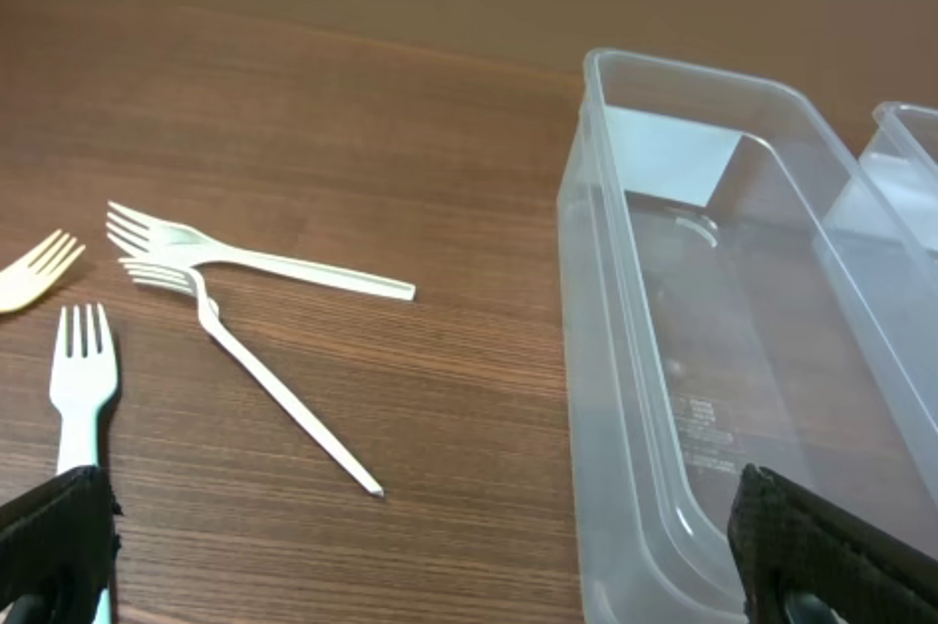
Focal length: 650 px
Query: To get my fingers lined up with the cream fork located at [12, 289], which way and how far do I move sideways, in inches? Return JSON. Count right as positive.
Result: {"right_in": -7.7}
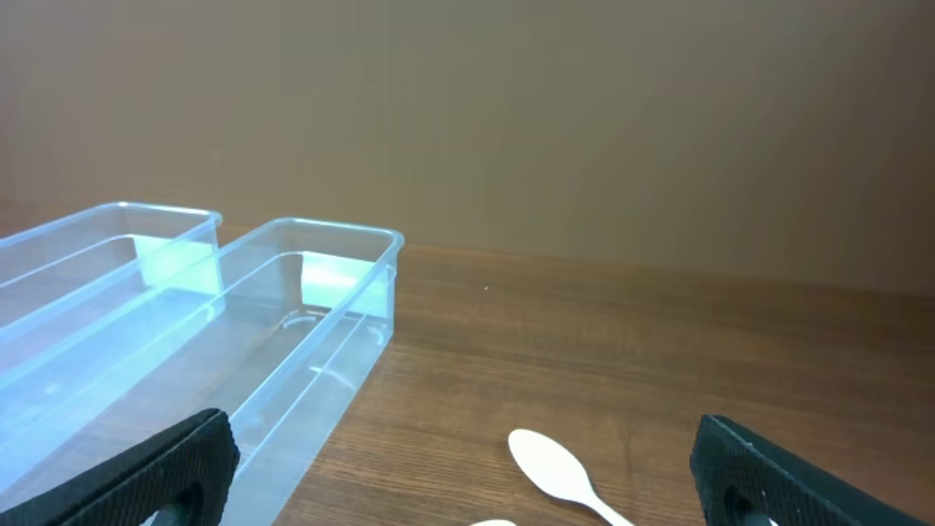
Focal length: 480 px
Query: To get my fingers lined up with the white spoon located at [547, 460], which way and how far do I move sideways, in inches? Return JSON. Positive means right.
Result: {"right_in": 2.2}
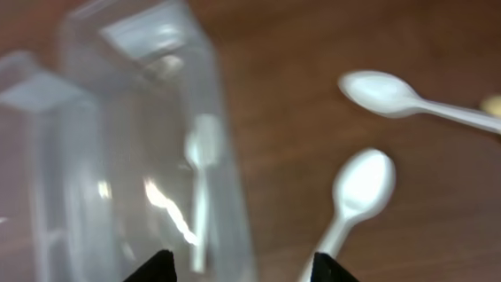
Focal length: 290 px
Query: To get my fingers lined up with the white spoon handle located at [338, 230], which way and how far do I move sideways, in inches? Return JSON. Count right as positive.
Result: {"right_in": 3.5}
